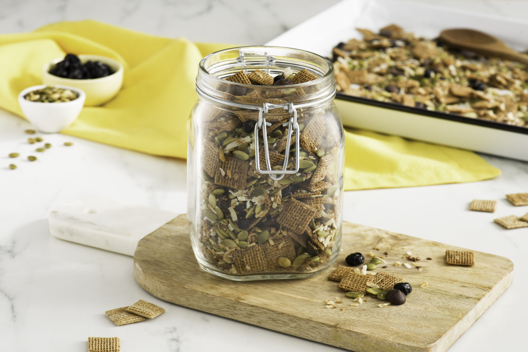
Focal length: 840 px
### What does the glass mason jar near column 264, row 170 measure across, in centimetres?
Approximately 11.0 centimetres.

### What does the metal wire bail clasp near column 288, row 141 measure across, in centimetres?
Approximately 3.0 centimetres.

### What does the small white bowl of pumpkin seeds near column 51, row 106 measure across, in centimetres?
Approximately 6.4 centimetres.

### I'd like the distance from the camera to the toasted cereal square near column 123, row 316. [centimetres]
60.0 centimetres or so.

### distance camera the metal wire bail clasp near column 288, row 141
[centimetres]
That's 57.2 centimetres.

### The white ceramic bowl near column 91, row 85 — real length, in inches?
Around 3.4 inches, longest side.

